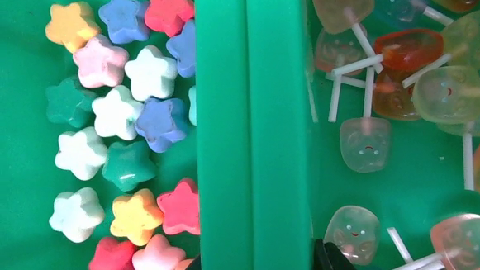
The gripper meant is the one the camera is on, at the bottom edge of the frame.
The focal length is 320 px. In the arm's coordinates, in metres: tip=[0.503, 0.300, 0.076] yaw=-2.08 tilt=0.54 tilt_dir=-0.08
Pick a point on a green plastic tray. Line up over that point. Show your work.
Green plastic tray: pixel (303, 181)
Spot straight below the gripper: (268, 264)
Offset right in the image ≈ 0.013 m
Offset up in the image ≈ 0.026 m
Image right, in the arm's axes = (cos(yaw), sin(yaw)) = (cos(-2.08), sin(-2.08)) = (-0.487, -0.873)
Image up, in the arm's axes = (-sin(yaw), cos(yaw)) = (0.873, -0.487)
Move = offset right * image right + offset up * image up = 0.013 * (-0.487, -0.873) + 0.026 * (0.873, -0.487) = (0.016, -0.024) m
Goal = tip + move = (0.503, 0.300) + (0.016, -0.024) = (0.519, 0.276) m
Distance to move = sqrt(0.016^2 + (-0.024)^2) = 0.029 m
Already lined up (within 0.02 m)? 0.029 >= 0.02, so no
